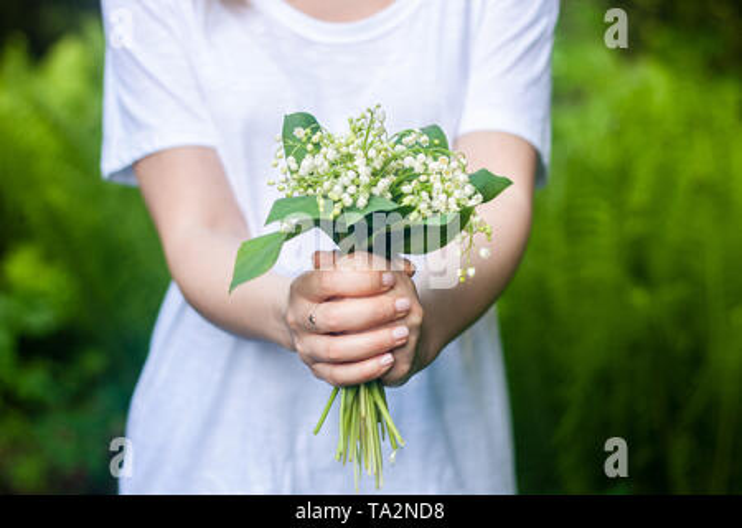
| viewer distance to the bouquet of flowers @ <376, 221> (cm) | 80 |
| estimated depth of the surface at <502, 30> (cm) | 96 |
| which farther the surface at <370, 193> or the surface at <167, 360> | surface at <167, 360> |
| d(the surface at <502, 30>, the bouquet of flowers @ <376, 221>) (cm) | 24 |
